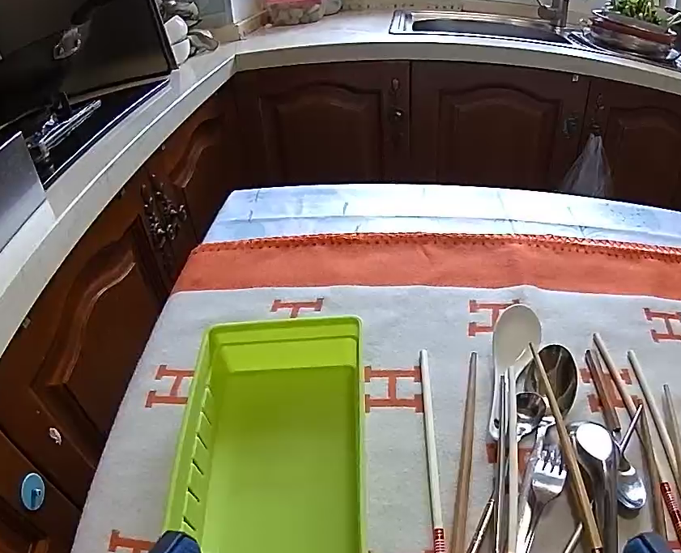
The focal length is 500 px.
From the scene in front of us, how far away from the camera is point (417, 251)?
0.50m

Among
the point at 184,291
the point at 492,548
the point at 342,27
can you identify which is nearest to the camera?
the point at 492,548

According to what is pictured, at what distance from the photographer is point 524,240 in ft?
1.64

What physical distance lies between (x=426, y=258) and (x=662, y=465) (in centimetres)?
29.0

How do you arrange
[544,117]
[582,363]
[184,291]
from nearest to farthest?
[582,363] < [184,291] < [544,117]

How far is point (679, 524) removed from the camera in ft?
0.79

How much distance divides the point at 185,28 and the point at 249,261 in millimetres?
690

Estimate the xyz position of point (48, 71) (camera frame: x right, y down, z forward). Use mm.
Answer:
(-429, -326, 599)

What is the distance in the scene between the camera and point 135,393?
1.257 feet

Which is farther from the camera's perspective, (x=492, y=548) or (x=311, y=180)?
(x=311, y=180)

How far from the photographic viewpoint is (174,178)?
75.4cm

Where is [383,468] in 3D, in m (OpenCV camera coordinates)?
(0.027, 0.126, 0.310)

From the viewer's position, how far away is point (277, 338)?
0.37 m

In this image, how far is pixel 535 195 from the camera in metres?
0.59

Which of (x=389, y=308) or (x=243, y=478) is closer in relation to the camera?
(x=243, y=478)

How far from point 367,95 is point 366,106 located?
0.082ft

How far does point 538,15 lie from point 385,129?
704 millimetres

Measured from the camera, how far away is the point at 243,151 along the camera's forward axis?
1.05 meters

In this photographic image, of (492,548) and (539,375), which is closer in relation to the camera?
(492,548)

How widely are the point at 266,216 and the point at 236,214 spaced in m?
0.04

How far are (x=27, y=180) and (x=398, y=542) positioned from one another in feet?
1.67

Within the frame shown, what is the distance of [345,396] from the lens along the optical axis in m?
0.36

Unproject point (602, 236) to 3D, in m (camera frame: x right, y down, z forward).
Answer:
(0.295, -0.058, 0.516)
